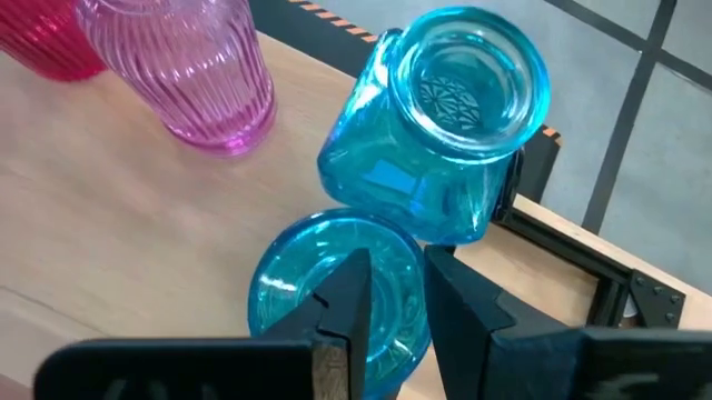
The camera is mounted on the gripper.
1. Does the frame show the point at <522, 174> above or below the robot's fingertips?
The point at <522, 174> appears above the robot's fingertips in the frame.
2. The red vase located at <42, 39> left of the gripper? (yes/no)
Yes
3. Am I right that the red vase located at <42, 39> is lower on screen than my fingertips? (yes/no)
No.
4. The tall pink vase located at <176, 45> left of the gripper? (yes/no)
Yes
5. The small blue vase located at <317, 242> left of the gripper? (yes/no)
Yes
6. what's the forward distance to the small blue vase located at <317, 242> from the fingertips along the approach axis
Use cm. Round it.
2 centimetres along the approach axis.
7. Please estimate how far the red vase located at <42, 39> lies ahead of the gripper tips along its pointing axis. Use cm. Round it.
10 centimetres in the pointing direction.
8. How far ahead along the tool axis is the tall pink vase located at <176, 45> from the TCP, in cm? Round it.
That'd be 5 centimetres.
